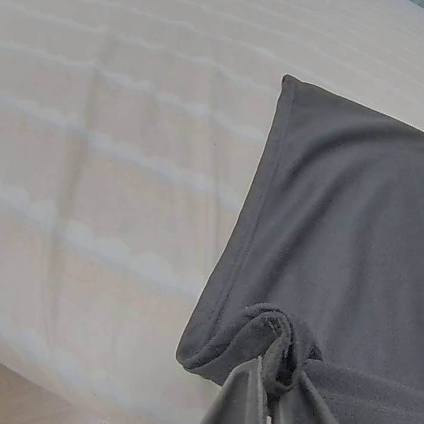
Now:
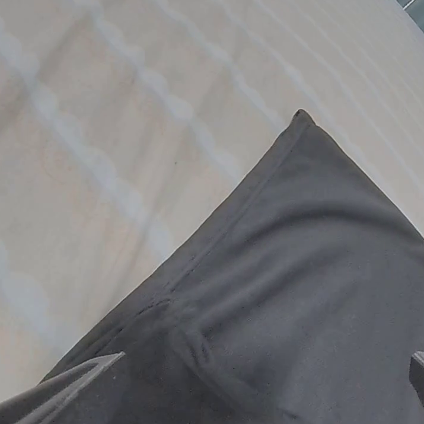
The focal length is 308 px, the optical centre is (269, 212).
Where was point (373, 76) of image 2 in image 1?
[330, 28]
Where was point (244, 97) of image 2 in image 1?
[239, 84]
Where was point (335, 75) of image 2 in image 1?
[298, 40]
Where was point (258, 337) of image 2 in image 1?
[331, 239]
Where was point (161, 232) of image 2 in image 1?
[228, 193]
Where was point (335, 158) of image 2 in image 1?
[328, 100]
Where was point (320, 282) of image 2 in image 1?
[359, 189]
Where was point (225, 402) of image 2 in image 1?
[328, 290]
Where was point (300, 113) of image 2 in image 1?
[286, 78]
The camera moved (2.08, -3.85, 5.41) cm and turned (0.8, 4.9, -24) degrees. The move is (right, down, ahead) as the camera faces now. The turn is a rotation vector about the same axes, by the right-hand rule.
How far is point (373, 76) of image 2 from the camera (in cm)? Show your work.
In image 1: (330, 28)
Lens distortion: too large to triangulate
Depth ≈ 45.5 cm
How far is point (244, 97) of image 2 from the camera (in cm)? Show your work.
In image 1: (239, 84)
Lens distortion: too large to triangulate
Depth ≈ 26.1 cm
